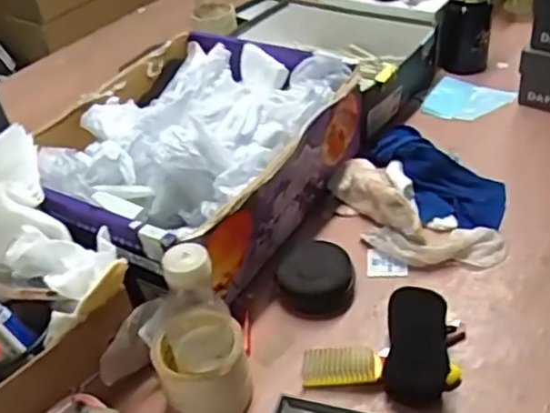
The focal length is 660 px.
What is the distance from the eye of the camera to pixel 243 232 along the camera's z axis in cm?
73.0

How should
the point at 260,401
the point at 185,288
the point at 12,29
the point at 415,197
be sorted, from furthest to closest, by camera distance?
1. the point at 12,29
2. the point at 415,197
3. the point at 260,401
4. the point at 185,288

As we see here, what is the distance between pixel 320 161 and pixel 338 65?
0.150m

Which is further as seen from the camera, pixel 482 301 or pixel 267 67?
pixel 267 67

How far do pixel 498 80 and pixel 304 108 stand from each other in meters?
0.526

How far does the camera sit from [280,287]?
760mm

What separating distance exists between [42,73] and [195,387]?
1034mm

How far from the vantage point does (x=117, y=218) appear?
679mm

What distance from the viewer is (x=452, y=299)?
752mm

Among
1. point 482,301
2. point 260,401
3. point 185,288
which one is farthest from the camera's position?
point 482,301

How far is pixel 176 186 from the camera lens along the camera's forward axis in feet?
2.600

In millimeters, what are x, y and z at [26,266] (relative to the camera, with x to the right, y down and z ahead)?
(-252, 61, 681)

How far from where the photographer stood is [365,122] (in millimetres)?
996

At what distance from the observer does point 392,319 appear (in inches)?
27.22

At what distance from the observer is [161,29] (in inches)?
51.11

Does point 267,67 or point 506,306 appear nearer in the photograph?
point 506,306

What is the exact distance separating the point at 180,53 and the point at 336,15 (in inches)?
12.59

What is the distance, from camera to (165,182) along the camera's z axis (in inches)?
31.35

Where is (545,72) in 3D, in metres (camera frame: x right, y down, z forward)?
(0.409, -0.203, 0.993)

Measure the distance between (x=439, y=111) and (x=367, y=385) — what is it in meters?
0.564

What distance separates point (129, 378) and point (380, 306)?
0.937ft

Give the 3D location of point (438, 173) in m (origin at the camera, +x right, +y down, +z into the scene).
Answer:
(0.220, -0.045, 0.887)

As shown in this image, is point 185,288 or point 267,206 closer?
point 185,288
